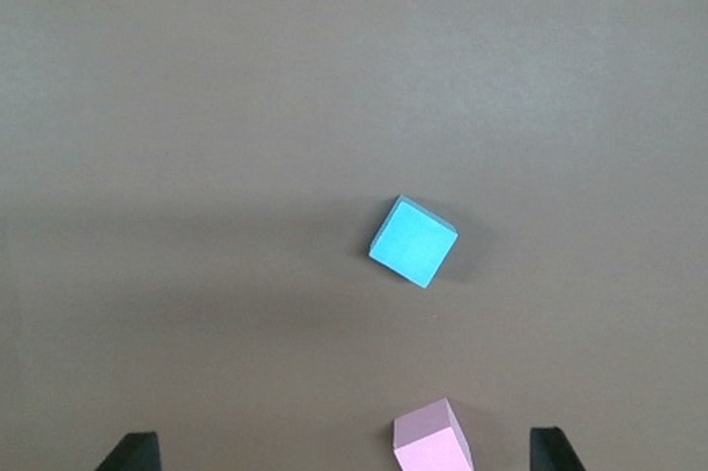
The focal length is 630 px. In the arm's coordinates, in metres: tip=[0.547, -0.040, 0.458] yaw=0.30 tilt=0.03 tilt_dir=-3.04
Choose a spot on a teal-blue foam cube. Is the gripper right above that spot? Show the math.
Teal-blue foam cube: at (414, 239)
Spot straight below the gripper: (386, 225)
Error right in the picture: about 0.026 m
Error up in the picture: about -0.013 m
Picture right, in the arm's axes = (cos(yaw), sin(yaw)) = (cos(0.30), sin(0.30)) = (0.955, 0.296)
Picture up, in the arm's axes = (-sin(yaw), cos(yaw)) = (-0.296, 0.955)
Move = error right * picture right + error up * picture up = 0.026 * (0.955, 0.296) + (-0.013) * (-0.296, 0.955) = (0.029, -0.005) m
New position = tip + move = (0.547, -0.040) + (0.029, -0.005) = (0.576, -0.045) m
Length of the move = sqrt(0.029^2 + (-0.005)^2) = 0.029 m
Lined up (within 0.02 m)? 0.029 >= 0.02, so no
